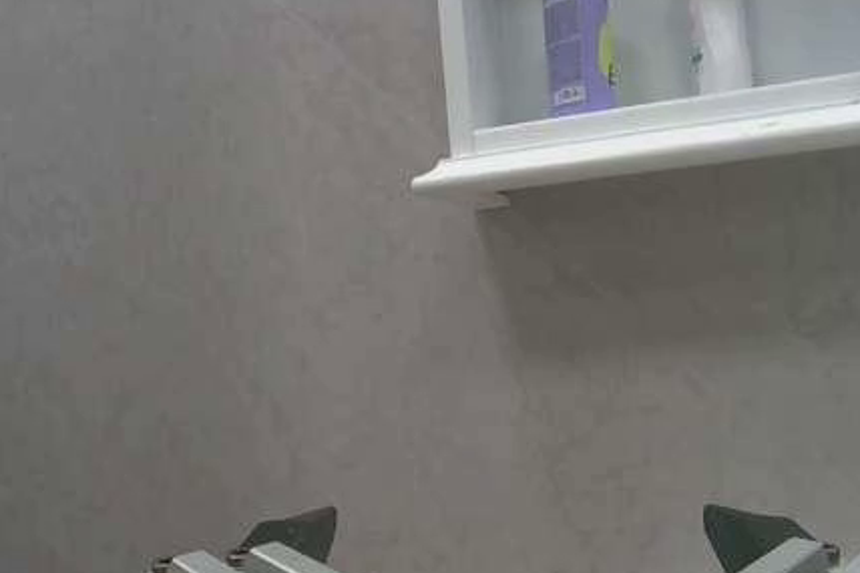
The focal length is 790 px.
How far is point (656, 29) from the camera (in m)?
0.573
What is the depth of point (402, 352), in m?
0.658
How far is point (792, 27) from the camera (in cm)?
54.6
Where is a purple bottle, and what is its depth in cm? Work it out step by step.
Location: (579, 37)
Opposite edges: (546, 28), (608, 23)
Span in the image = √((608 − 546)² + (28 − 23)²) = 62 px
Real span ≈ 4.0 cm
Distance = focal length × real span ÷ span in the image = 790 × 4.0 ÷ 62 = 51.0 cm
